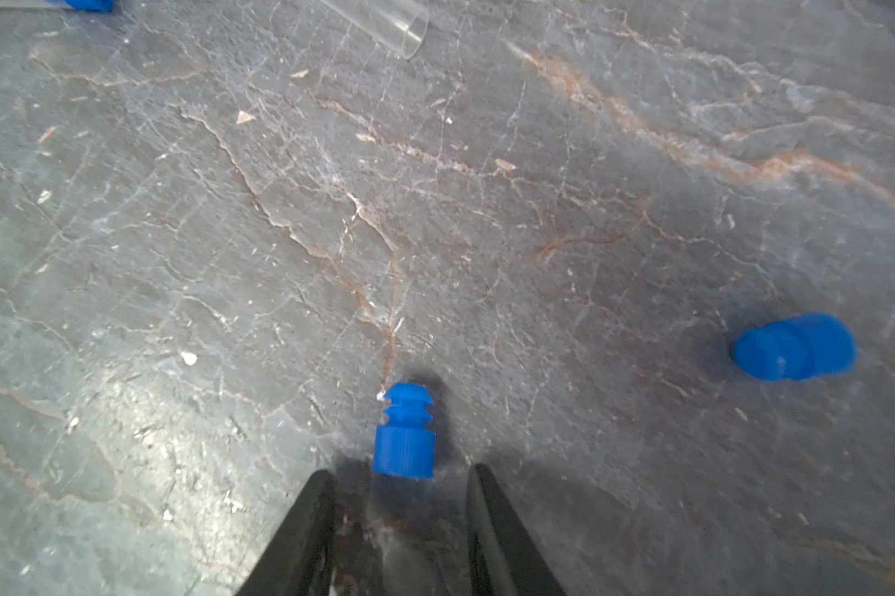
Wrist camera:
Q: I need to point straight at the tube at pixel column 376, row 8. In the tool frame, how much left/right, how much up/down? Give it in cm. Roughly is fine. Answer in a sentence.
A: The sideways and vertical offset from the gripper's axis to the tube at pixel column 376, row 8 is 1 centimeter to the left and 11 centimeters up.
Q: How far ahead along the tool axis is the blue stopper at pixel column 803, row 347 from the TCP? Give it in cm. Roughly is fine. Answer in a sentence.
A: The forward distance from the fingertips along the approach axis to the blue stopper at pixel column 803, row 347 is 2 centimeters.
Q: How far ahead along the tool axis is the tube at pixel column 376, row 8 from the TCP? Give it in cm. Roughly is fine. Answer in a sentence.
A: The forward distance from the fingertips along the approach axis to the tube at pixel column 376, row 8 is 10 centimeters.
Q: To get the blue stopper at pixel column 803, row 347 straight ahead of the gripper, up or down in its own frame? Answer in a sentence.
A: For pointing at the blue stopper at pixel column 803, row 347, the required vertical shift in the gripper's own frame is up.
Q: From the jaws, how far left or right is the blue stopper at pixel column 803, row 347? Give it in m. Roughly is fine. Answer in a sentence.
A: The sideways correction needed to align the end effector with the blue stopper at pixel column 803, row 347 is 0.11 meters to the right.
